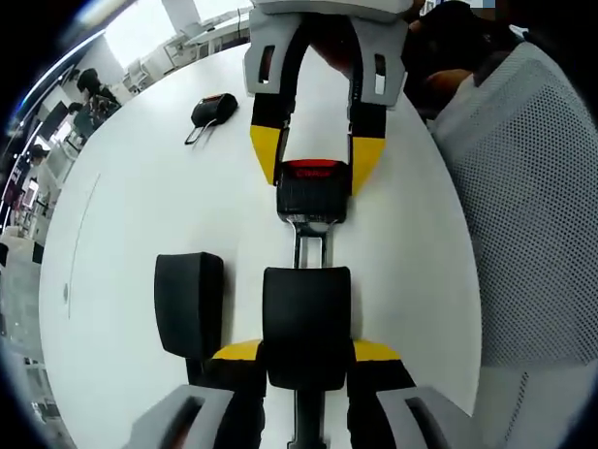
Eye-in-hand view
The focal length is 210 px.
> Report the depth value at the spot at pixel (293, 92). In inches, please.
Somewhere near 5 inches.
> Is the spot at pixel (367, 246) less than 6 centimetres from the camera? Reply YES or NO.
NO
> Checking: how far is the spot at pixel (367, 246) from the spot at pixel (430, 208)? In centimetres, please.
My estimate is 7 centimetres.
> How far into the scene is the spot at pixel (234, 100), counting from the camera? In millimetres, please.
Looks like 222 millimetres.
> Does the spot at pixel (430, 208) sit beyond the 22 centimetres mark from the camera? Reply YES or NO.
NO
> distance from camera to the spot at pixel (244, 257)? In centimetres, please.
It's roughly 15 centimetres from the lens.
